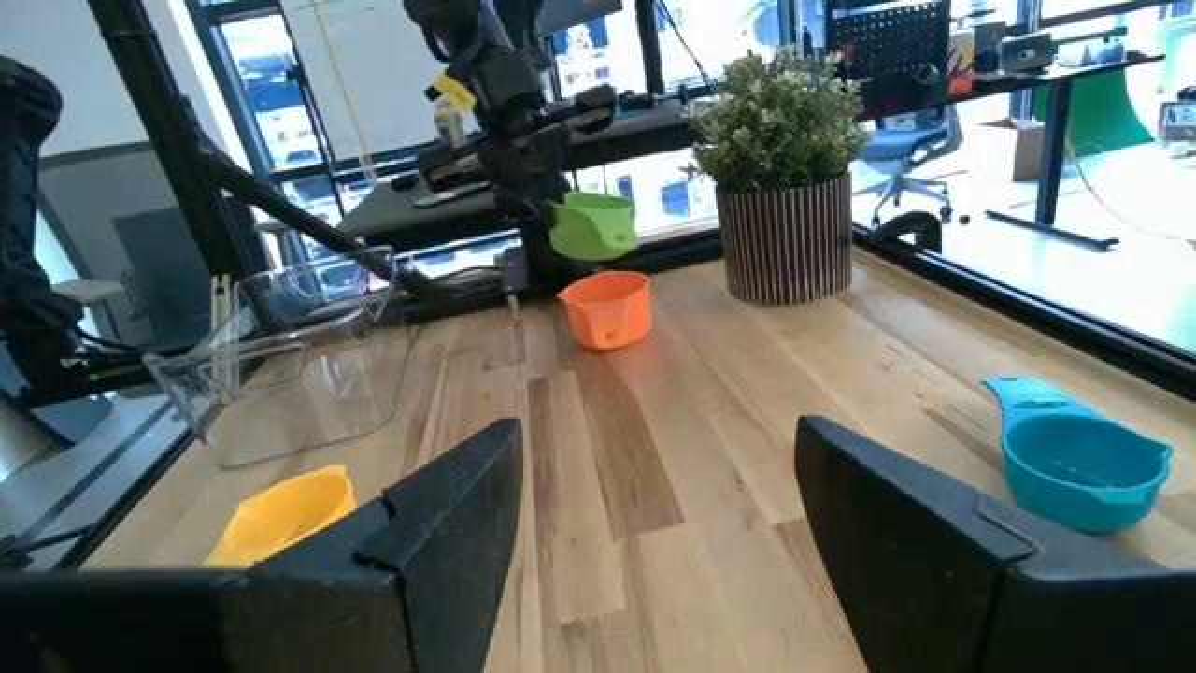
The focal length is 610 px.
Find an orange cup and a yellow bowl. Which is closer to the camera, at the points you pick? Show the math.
Orange cup: at (617, 329), depth ≈ 57.8 cm
Yellow bowl: at (305, 503), depth ≈ 38.3 cm
Depths: 38.3 < 57.8
Closer to the camera: yellow bowl
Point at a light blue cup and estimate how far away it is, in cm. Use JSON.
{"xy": [1086, 468], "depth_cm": 31.2}
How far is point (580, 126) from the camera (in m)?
0.548
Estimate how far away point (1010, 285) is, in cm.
53.1
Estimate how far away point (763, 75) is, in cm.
54.1
